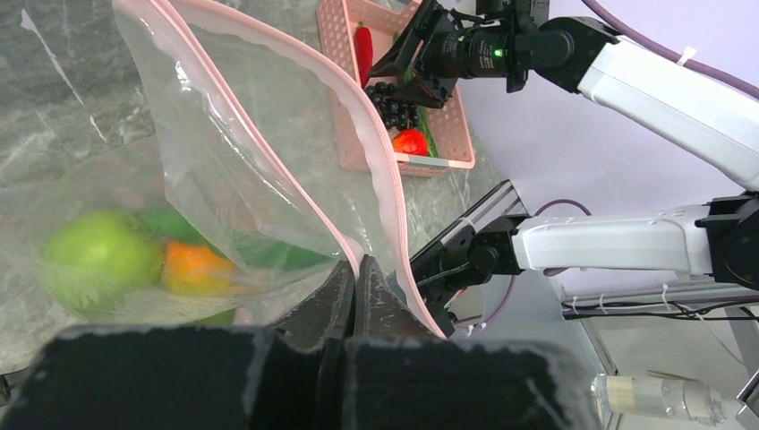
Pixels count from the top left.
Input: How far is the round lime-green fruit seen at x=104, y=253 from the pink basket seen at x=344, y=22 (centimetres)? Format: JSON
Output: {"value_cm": 42.1}
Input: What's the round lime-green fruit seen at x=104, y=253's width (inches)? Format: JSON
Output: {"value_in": 3.5}
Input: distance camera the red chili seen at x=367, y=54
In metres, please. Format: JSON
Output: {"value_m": 0.608}
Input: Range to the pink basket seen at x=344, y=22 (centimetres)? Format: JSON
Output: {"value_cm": 54.3}
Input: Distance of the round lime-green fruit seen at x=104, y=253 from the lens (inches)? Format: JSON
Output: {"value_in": 12.0}
